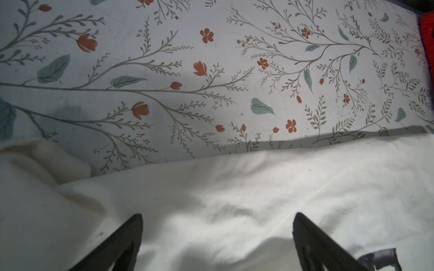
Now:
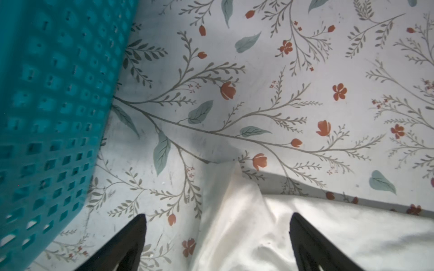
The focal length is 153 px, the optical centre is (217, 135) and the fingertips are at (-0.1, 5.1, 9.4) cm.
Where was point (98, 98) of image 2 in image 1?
out of view
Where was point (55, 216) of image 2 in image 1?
out of view
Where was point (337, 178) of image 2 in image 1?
[223, 111]
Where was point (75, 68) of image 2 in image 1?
out of view
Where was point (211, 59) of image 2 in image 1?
[58, 12]
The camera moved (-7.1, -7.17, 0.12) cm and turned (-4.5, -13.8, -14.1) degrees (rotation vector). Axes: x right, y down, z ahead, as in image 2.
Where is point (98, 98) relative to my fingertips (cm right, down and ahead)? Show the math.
Match in image 1: out of view, so can't triangulate
Depth ≈ 12.1 cm
Right of the camera = (x − centre x) × depth / focal length = (98 − 217) × 12.1 / 153 = -9.4 cm
Down from the camera = (y − centre y) × depth / focal length = (98 − 135) × 12.1 / 153 = -2.9 cm
Offset = (right, down, depth) − fingertips = (-9.4, -2.9, 12.1) − (-0.1, 5.1, 9.4) = (-9.3, -8.0, 2.7) cm
Between the fingers? no
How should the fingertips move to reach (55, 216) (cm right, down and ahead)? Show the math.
Match in image 1: out of view, so can't triangulate
Depth ≈ 10.5 cm
Right of the camera ≈ -11.2 cm
Down from the camera ≈ 5.2 cm
Offset = (right, down, depth) − fingertips = (-11.2, 5.2, 10.5) − (-0.1, 5.1, 9.4) = (-11.1, 0.1, 1.1) cm
Between the fingers? no
